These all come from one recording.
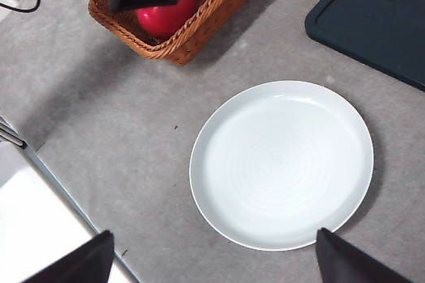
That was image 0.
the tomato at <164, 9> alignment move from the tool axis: left: 0.062 meters, up: 0.075 meters
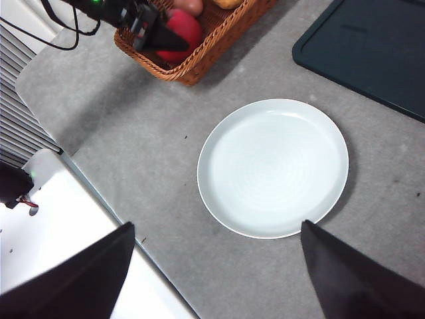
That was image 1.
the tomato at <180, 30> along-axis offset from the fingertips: 0.384 meters
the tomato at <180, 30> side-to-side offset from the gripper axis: left: 0.056 meters
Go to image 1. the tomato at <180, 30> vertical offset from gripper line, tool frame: up: 0.089 meters
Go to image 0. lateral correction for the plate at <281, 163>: right: 0.069 meters
